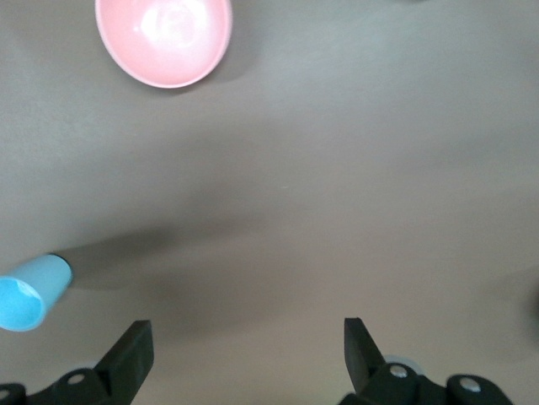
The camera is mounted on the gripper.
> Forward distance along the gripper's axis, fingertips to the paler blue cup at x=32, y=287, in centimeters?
22.3 centimeters in the pointing direction.
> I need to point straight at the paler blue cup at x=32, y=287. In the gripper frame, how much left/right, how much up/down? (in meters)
You'd move 0.277 meters left and 0.067 meters down.
